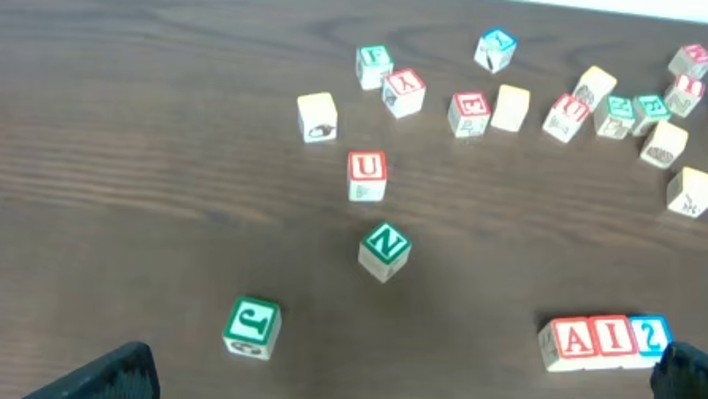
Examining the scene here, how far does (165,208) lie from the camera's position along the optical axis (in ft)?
1.429

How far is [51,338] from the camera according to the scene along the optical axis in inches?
14.69

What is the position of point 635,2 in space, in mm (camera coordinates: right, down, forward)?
(359, -252, 617)

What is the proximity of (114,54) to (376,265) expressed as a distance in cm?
35.1

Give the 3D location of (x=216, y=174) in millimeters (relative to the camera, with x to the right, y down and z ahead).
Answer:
(-117, -21, 456)

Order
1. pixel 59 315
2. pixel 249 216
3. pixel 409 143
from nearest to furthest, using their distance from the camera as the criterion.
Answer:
pixel 59 315 < pixel 249 216 < pixel 409 143

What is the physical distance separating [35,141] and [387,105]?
312 millimetres

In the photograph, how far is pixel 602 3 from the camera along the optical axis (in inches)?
24.55

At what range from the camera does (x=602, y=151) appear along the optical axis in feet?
1.623

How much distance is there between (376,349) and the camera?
14.83 inches

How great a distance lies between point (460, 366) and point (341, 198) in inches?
6.66

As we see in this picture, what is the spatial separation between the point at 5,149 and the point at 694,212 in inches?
24.12

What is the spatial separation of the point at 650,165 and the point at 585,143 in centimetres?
6.8

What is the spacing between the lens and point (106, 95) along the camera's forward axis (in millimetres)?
501

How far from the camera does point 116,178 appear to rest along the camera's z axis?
44.9 centimetres

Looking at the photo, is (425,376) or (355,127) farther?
(355,127)

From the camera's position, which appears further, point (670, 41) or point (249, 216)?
point (670, 41)

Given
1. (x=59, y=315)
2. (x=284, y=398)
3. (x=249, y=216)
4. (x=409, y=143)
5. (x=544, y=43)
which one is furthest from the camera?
(x=544, y=43)

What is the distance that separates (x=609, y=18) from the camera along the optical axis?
621 millimetres

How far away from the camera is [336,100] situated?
51.3 cm

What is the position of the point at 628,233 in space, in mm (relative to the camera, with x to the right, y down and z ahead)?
(246, 31, 441)

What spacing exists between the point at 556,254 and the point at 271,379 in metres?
0.250

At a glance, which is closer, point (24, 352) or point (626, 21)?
point (24, 352)
